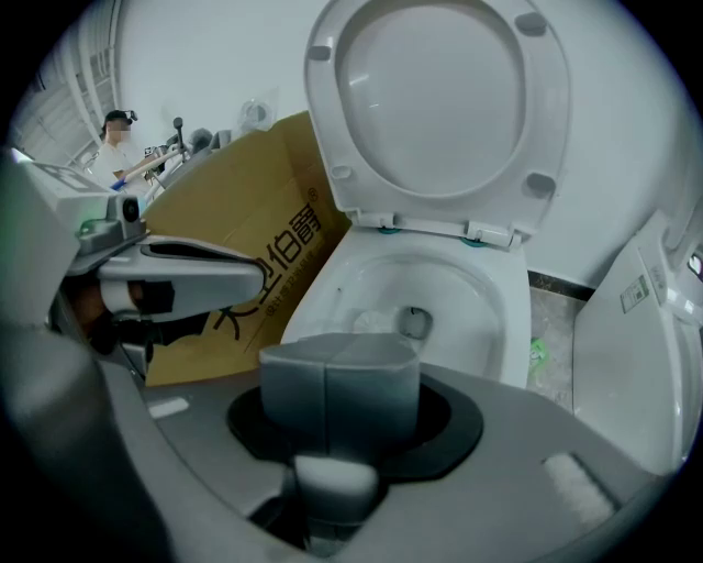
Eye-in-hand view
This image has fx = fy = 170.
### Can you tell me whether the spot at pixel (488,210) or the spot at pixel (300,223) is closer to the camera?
The spot at pixel (488,210)

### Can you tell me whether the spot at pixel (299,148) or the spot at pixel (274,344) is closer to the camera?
The spot at pixel (299,148)

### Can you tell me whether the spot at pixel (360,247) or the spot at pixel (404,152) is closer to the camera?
The spot at pixel (404,152)

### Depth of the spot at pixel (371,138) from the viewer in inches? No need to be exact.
8 in

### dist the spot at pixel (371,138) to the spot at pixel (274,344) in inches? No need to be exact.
18 in

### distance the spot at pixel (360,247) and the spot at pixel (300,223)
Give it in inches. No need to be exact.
6 in

